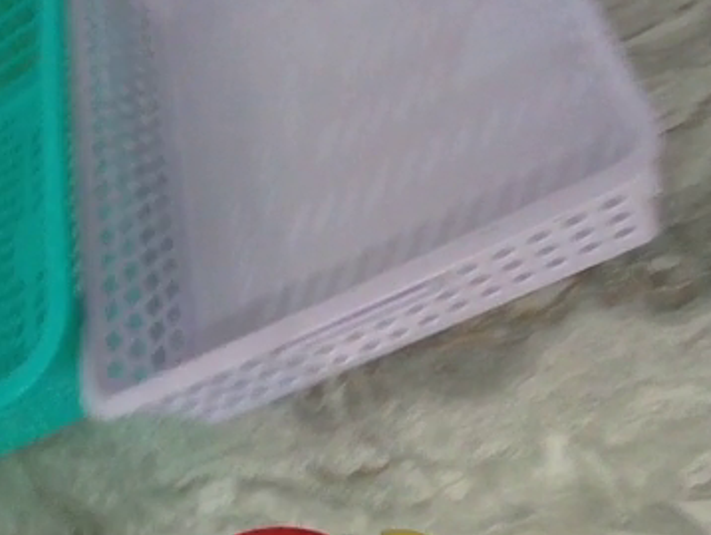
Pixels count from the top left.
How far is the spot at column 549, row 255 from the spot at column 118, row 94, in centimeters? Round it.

28 cm

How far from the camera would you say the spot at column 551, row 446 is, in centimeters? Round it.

32 cm

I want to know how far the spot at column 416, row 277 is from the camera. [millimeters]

279 mm

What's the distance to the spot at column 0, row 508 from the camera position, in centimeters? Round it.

45 cm

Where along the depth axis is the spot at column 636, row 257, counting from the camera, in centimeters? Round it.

33 cm

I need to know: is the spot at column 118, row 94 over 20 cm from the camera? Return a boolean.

true

